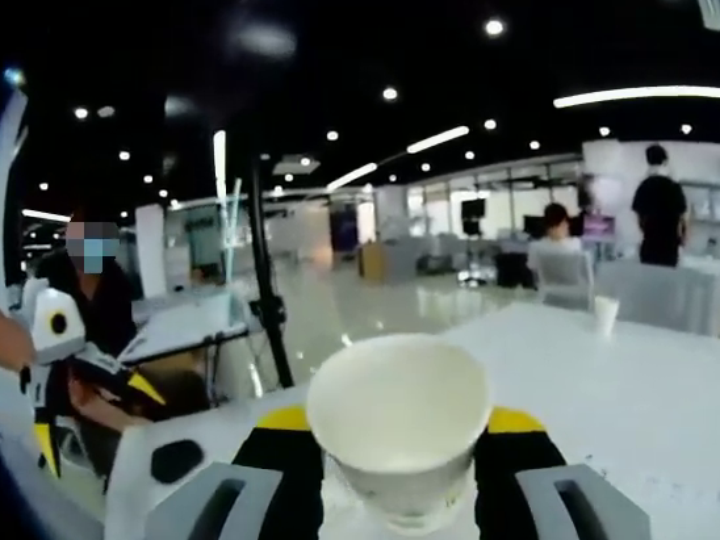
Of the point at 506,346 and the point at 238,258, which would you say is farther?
the point at 238,258

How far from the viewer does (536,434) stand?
0.068 m

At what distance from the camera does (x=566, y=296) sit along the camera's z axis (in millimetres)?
1562

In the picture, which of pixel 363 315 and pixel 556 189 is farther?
pixel 556 189

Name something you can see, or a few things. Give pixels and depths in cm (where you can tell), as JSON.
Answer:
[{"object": "small cup", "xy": [603, 312], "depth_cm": 47.9}, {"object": "table", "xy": [673, 411]}, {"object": "white paper cup", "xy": [398, 427]}]

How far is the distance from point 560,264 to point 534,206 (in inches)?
152.23

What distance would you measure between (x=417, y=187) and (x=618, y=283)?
527.5 centimetres

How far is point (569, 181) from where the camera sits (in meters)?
3.884

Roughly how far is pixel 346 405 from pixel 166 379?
1.093 meters

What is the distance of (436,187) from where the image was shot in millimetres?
5444

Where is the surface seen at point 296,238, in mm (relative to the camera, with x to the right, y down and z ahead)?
(-1350, -666, 5741)

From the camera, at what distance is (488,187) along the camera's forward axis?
202.92 inches

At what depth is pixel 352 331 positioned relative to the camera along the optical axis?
304.9cm

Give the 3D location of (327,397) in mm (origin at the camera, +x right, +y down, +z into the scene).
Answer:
(-12, 43, 88)

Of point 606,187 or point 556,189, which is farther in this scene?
point 556,189

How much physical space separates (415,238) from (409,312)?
2.331 m

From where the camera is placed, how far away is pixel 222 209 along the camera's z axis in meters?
5.547

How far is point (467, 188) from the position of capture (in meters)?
5.319
